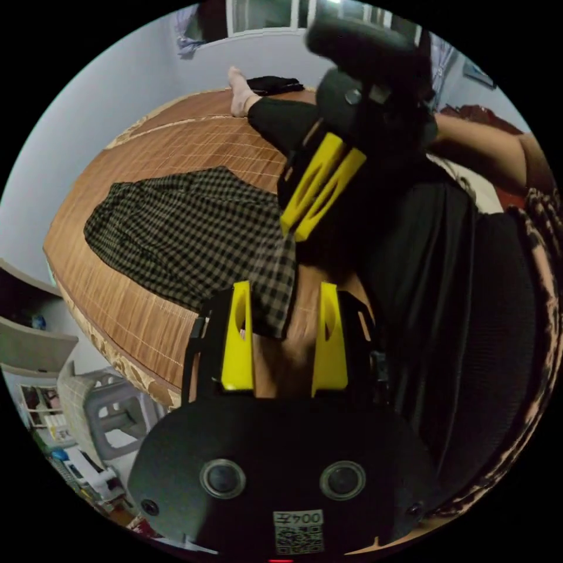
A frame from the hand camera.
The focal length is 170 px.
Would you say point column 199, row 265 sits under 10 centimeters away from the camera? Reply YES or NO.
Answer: NO.
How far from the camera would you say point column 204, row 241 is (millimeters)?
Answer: 275
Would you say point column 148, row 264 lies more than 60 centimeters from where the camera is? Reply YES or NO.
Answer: NO.
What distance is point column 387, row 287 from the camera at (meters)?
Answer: 0.212
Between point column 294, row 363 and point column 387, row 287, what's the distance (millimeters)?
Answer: 177
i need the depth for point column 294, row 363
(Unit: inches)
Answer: 9.2
